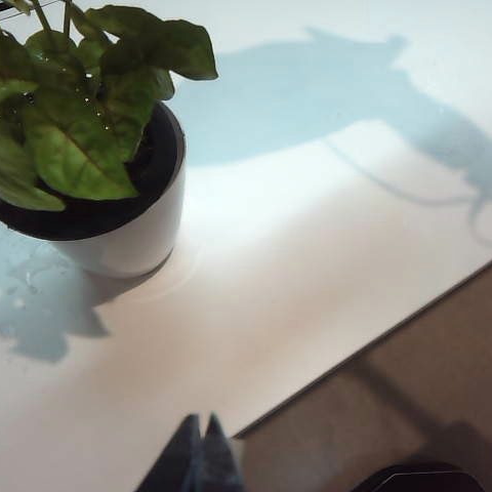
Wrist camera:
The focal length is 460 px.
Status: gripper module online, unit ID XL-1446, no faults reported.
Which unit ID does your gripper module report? The gripper module reports unit ID XL-1446.
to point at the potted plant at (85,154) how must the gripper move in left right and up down 7.5 cm to the left, then 0.5 cm up.
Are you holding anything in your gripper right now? No, I can't see anything held between my gripper's tips.
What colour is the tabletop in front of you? The tabletop is white.
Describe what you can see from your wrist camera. A leafy green plant in a pot stands on a pale table, with large bluish shadows cast across the surface. The table's edge runs diagonally, with a brownish floor beyond it. The tips of my dark gripper show at the bottom of the view.
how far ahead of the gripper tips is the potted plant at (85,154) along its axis 16.7 cm.
